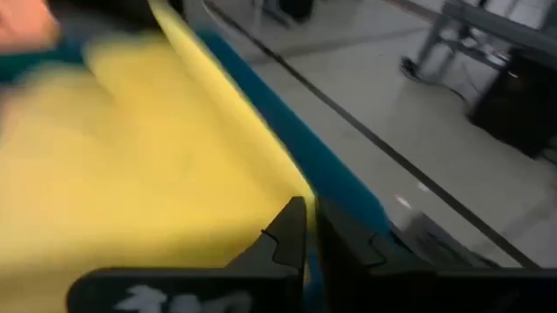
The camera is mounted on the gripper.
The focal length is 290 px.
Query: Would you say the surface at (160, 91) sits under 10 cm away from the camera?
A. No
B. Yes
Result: A
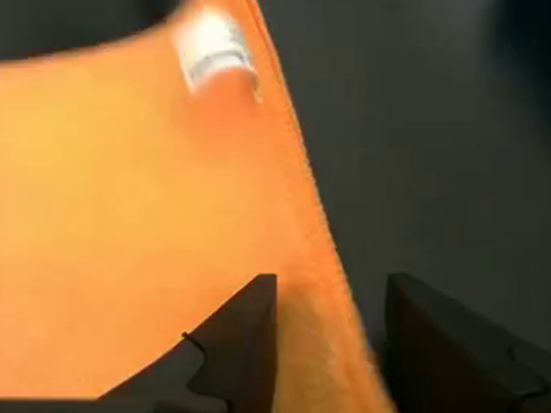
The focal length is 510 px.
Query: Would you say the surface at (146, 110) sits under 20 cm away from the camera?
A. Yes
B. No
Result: A
